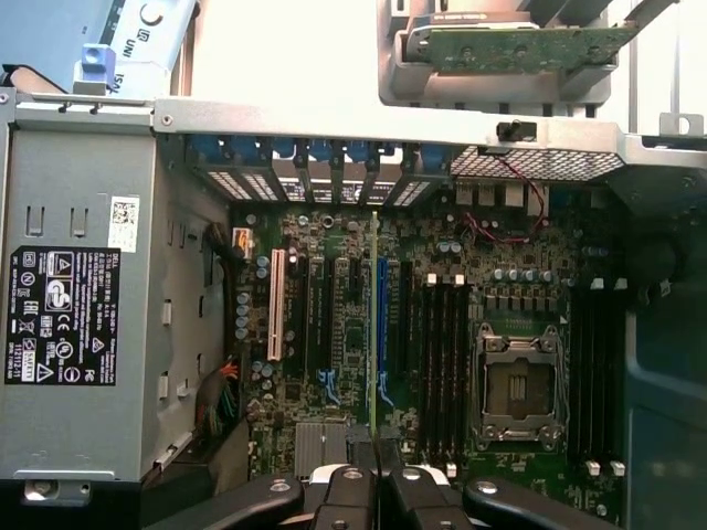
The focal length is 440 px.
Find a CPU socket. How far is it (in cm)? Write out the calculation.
Position in the image: (519, 370)
Opposite edges: (520, 337), (520, 441)
Size in the image = 441 − 337 = 104 px
True size ≈ 8.4 cm
Distance from the camera = focal length × true size / size in the image = 440 × 8.4 / 104 = 35.5 cm
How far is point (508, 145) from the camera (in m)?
0.211
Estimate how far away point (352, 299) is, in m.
0.353
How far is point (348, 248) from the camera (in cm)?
35.4
